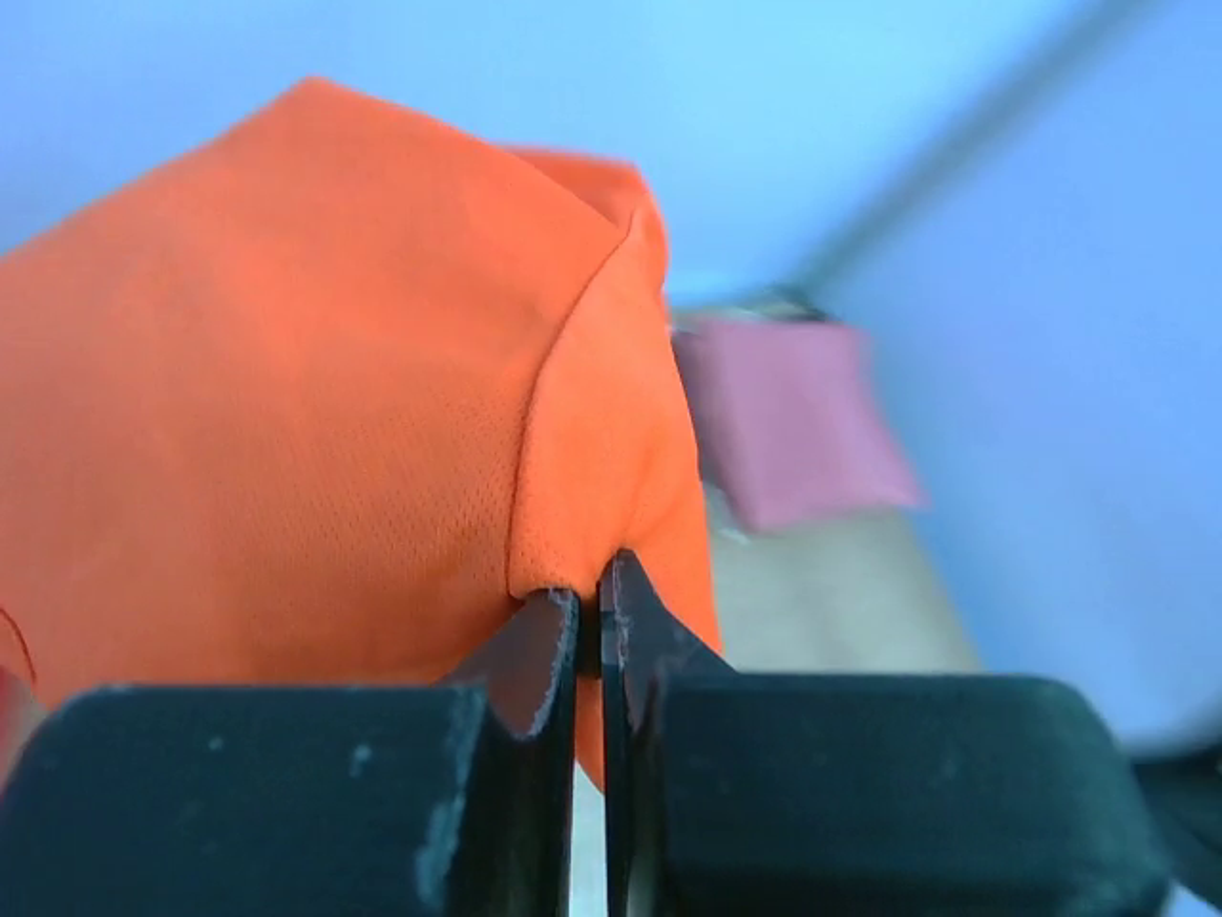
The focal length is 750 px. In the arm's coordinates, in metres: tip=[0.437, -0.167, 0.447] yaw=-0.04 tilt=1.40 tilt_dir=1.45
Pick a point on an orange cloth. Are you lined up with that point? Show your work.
Orange cloth: pixel (340, 392)
Spot straight below the gripper: (596, 554)
Error right in the image ≈ -0.052 m
Error up in the image ≈ 0.025 m
Image right, in the arm's axes = (cos(yaw), sin(yaw)) = (cos(-0.04), sin(-0.04)) = (0.999, -0.040)
Image up, in the arm's axes = (-sin(yaw), cos(yaw)) = (0.040, 0.999)
Move = error right × image right + error up × image up = -0.052 × (0.999, -0.040) + 0.025 × (0.040, 0.999) = (-0.051, 0.027) m
New position = tip + move = (0.437, -0.167) + (-0.051, 0.027) = (0.386, -0.140) m
Distance to move = √((-0.051)² + 0.027²) = 0.058 m
Lined up (within 0.02 m)? 0.058 ≥ 0.02, so no
